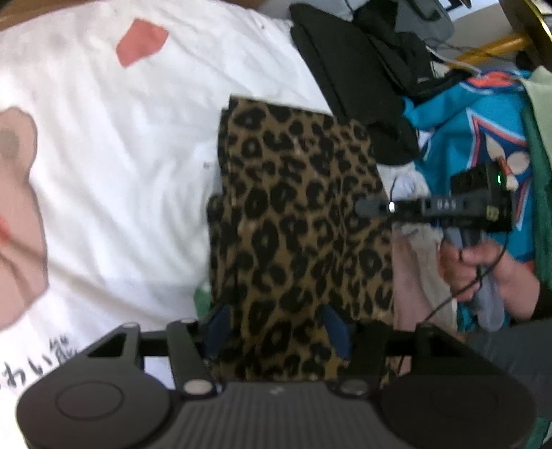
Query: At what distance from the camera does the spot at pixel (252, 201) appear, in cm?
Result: About 20.2 centimeters
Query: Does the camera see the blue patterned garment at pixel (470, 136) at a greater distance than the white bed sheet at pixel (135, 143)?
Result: Yes
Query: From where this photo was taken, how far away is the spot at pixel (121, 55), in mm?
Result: About 183 millimeters
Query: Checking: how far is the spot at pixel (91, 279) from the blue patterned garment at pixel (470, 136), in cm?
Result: About 56.0 centimeters
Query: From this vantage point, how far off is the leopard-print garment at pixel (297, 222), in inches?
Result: About 8.7 inches
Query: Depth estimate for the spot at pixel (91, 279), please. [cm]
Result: About 13.5 centimeters
